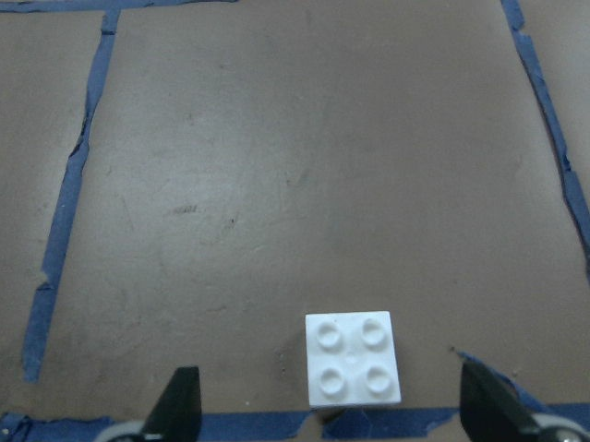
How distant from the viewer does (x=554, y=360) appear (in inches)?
6.57

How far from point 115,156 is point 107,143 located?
0.010 metres

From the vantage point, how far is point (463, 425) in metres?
0.131

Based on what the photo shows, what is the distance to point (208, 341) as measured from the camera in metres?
0.177

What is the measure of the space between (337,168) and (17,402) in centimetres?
16.9

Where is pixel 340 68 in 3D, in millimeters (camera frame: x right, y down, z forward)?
(25, -84, 235)

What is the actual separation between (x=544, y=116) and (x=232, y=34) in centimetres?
17.7

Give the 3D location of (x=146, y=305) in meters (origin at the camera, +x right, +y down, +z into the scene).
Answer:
(-0.064, 0.037, 0.185)

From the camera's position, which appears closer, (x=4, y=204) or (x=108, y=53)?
(x=4, y=204)

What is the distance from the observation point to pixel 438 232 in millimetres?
192

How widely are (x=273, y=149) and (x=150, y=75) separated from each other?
0.289 feet

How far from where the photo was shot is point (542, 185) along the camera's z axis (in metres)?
0.199

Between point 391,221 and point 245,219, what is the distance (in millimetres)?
68

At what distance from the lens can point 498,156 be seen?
0.679ft

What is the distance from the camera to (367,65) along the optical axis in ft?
0.773

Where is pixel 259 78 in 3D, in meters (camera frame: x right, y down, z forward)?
(-0.019, -0.078, 0.235)

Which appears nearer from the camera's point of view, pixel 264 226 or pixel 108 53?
pixel 264 226

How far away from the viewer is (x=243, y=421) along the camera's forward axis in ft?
0.537

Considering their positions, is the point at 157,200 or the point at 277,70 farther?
the point at 277,70

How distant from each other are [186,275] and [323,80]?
0.415 ft

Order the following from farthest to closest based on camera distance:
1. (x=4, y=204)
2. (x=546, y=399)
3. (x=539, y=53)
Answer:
1. (x=539, y=53)
2. (x=4, y=204)
3. (x=546, y=399)

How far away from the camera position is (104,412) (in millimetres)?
168

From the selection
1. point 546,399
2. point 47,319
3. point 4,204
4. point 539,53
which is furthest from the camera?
point 539,53
